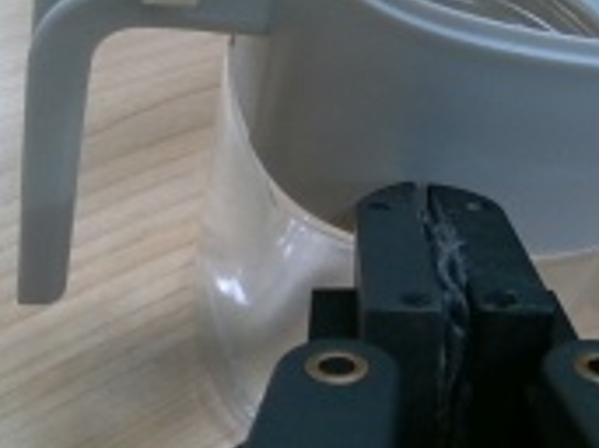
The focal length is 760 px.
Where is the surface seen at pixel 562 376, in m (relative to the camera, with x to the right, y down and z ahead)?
(0.025, 0.015, 0.071)

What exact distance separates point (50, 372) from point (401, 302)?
0.11 m

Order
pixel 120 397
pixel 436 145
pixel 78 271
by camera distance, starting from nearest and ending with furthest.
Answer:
pixel 436 145 → pixel 120 397 → pixel 78 271

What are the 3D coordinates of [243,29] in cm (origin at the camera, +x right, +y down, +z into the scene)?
(-0.8, -3.0, 11.8)

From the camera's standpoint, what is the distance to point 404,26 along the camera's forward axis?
0.297 ft

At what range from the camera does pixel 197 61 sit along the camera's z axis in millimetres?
254

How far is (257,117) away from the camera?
12.3cm

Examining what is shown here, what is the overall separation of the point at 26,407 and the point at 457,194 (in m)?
0.10

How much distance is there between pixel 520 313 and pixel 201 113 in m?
0.17

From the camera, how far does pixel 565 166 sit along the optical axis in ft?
0.34

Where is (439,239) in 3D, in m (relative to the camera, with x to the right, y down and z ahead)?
(0.018, 0.002, 0.095)

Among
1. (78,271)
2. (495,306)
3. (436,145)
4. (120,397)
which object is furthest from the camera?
(78,271)

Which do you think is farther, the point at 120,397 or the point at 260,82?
the point at 120,397

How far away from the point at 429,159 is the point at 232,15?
1.52 inches

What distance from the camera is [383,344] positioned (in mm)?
79

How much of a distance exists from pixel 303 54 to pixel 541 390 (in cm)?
6.5

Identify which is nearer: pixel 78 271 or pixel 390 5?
pixel 390 5

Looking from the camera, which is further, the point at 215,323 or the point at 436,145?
the point at 215,323

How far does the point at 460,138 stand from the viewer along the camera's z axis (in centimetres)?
10.0

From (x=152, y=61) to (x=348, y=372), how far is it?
7.61 inches

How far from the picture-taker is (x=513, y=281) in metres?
0.08

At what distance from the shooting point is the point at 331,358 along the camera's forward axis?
0.245ft

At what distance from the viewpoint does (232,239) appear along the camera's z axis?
187mm
